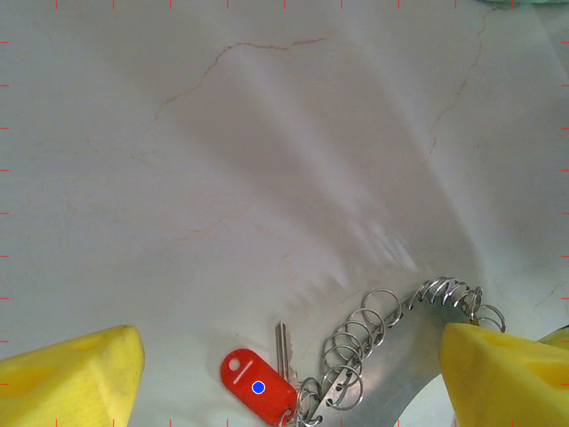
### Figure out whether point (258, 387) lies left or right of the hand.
Pretty sure it's left.

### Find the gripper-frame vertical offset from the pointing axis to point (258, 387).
Should be 8.9 cm down.

